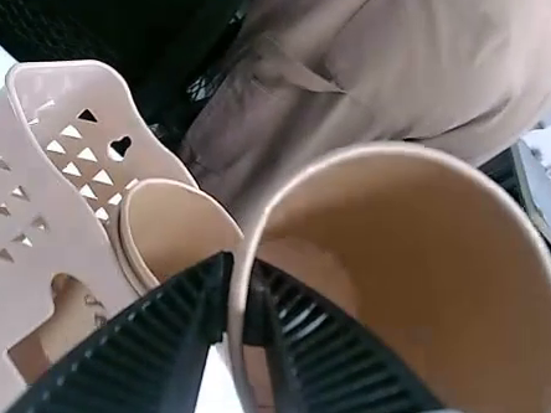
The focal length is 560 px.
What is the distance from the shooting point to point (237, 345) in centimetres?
12.3

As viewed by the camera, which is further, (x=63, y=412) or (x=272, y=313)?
(x=272, y=313)

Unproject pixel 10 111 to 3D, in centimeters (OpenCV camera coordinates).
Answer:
(-11.0, -4.0, 23.3)

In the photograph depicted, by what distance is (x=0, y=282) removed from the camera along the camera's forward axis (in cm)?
28.1

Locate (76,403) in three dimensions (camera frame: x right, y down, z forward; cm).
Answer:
(-3.0, 3.0, 8.6)

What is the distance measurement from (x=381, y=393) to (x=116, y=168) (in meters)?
0.26

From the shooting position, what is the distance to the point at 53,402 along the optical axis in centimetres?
8.5

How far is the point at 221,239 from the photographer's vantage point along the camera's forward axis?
0.956 feet

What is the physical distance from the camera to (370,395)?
0.09 meters

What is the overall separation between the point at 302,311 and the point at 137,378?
3.5 centimetres

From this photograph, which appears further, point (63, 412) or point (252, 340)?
point (252, 340)

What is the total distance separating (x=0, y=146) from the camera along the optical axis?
0.24 meters

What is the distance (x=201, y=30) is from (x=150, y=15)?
0.06 meters

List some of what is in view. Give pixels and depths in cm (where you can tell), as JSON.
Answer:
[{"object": "brown paper cup", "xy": [413, 275]}, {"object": "beige basket", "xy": [6, 201], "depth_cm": 25.5}]

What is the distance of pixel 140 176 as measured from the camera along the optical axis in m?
0.31

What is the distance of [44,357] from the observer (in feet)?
0.96

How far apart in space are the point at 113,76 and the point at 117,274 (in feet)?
0.37
